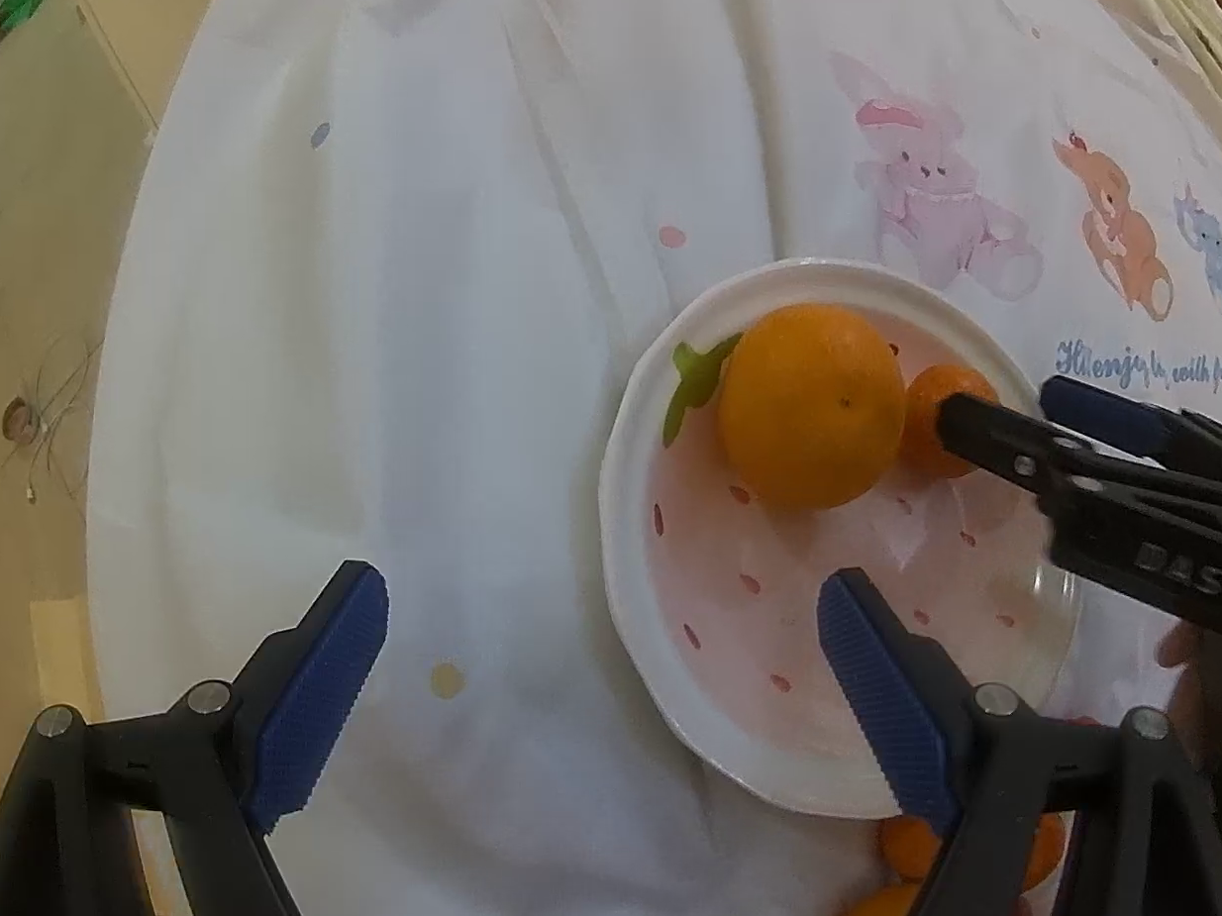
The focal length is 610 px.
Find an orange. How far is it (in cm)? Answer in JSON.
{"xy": [814, 387], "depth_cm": 16.7}
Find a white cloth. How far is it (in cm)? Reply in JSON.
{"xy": [523, 35], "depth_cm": 24.3}
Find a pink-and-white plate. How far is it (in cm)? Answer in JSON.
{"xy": [715, 579], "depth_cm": 19.0}
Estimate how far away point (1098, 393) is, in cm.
17.5
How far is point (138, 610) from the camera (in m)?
0.162
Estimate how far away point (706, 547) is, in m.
0.193
